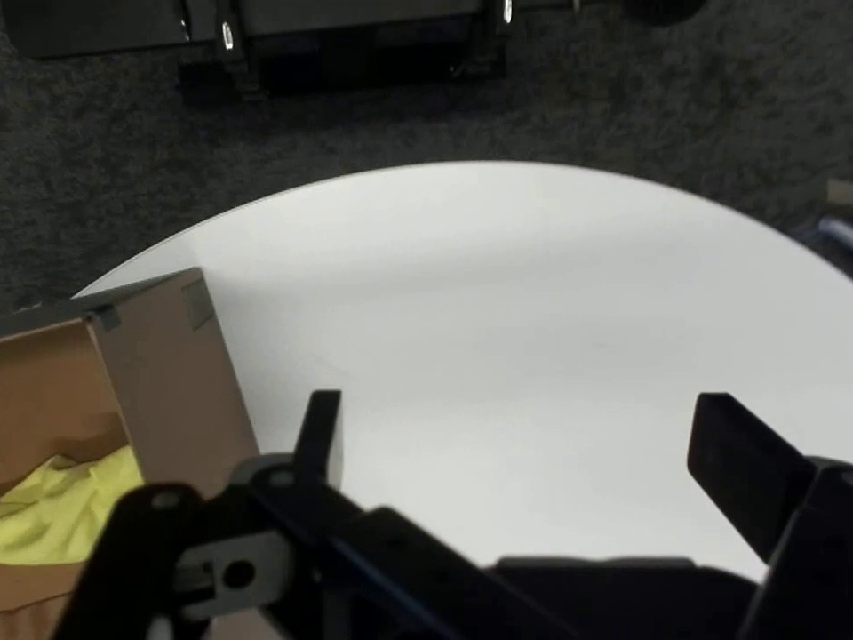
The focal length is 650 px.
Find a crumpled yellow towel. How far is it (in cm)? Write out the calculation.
Location: (51, 520)
Endpoints: (29, 472), (72, 564)
Apparent size = sqrt((72 - 29)**2 + (564 - 472)**2) = 102 px
Actual size ~ 9.7 cm
Depth = focal length * actual size / apparent size = 650 * 9.7 / 102 = 61.8 cm
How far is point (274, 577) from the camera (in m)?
0.116
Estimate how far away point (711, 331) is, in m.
0.662
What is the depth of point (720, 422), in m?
0.147
